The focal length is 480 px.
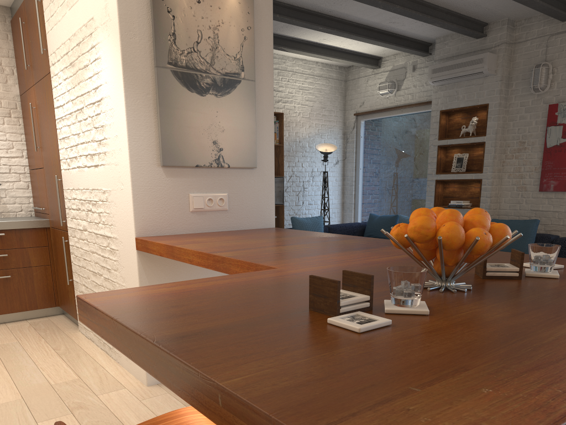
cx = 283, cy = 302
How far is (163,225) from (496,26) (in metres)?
5.03

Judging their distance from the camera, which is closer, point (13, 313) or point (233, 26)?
point (233, 26)

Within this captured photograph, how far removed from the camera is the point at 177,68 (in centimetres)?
270

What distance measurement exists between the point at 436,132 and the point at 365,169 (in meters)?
1.59

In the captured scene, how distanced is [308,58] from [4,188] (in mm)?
4733

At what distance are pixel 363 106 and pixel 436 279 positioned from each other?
6.96 metres

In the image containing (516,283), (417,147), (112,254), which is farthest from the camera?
(417,147)

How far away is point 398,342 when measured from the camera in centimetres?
89

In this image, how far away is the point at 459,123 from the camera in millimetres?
6326

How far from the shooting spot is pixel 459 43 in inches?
236

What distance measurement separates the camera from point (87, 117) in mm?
3109

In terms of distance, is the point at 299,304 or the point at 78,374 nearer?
the point at 299,304

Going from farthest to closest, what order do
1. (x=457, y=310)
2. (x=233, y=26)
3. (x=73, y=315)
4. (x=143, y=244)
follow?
(x=73, y=315)
(x=233, y=26)
(x=143, y=244)
(x=457, y=310)

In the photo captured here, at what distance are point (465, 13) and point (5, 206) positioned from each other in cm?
528

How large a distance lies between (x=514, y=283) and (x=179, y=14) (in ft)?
7.66

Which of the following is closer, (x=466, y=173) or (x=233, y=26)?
(x=233, y=26)

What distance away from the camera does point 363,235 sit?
7141mm

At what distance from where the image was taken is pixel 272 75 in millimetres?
3111

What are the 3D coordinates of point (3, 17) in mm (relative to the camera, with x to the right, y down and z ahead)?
(-2564, -2603, 4414)

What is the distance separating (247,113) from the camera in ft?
9.93

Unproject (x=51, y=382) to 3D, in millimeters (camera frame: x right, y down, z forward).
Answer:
(-1470, 505, 3055)

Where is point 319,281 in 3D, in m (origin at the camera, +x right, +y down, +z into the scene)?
(0.08, -0.05, 1.08)

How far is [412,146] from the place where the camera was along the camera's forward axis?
708 cm
